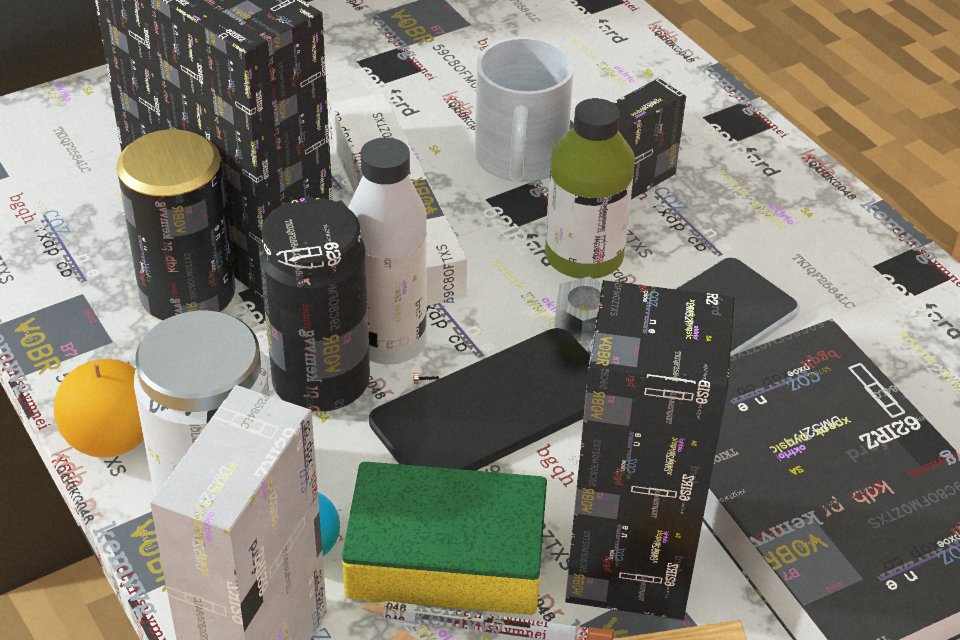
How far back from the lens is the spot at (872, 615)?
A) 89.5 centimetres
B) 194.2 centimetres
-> A
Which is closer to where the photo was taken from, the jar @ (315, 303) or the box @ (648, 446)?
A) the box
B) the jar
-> A
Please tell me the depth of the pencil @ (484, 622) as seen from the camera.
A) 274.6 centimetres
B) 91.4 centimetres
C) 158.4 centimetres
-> B
